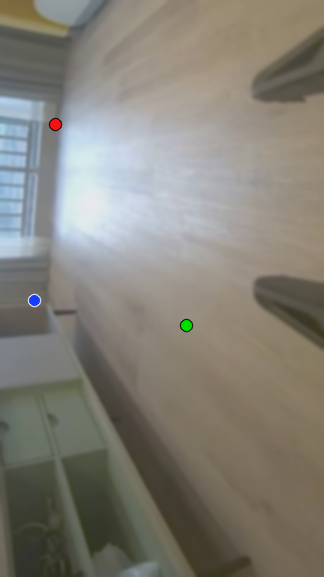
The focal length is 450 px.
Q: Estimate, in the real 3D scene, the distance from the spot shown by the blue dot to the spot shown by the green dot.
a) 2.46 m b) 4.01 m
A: a
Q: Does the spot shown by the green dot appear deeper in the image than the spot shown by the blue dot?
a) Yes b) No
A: b
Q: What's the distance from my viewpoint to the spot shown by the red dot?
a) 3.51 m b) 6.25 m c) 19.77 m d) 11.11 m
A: a
